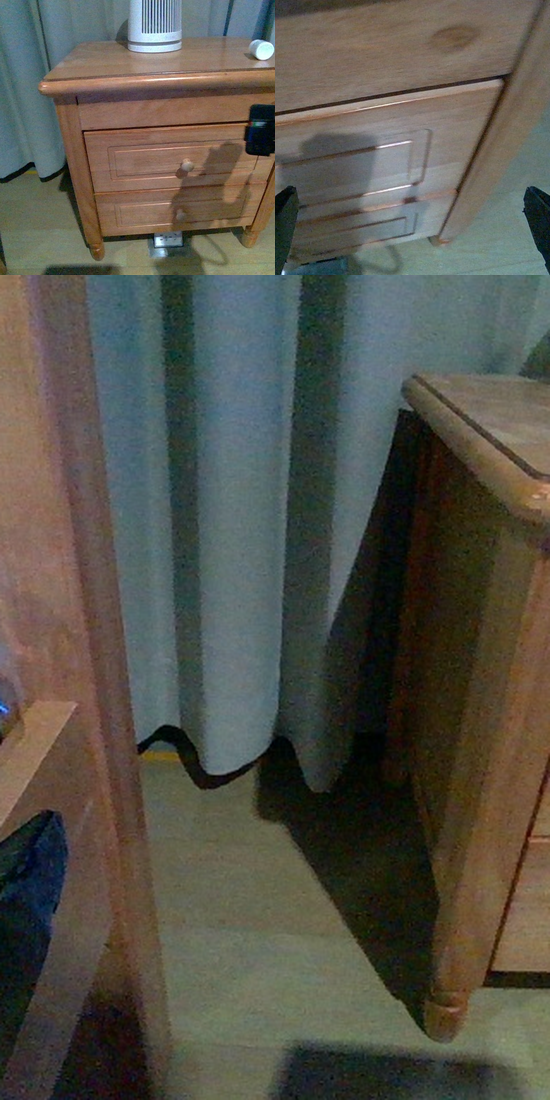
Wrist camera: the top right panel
What is the distance between the camera and the drawer at column 337, row 166? [cm] Just the number.
=> 19.4
Point column 548, row 13 is less than 7 centimetres from camera, true? Yes or no?
=> no
Could you check if point column 347, row 231 is closer to the camera than 20 centimetres? Yes or no?
=> no
Is it more than 40 centimetres from the camera to point column 471, row 271? Yes or no?
=> yes
Estimate the distance between the camera and point column 413, row 198. [cm] Just the number.
=> 27.6
How far is it from the drawer at column 337, row 166 over to point column 372, row 202? [cm] Just the number.
=> 7.8
Of point column 409, row 46 and point column 372, row 202, which one is farther from the camera?
=> point column 372, row 202
Depth reading at point column 352, row 93? [cm] Just the number.
=> 14.5
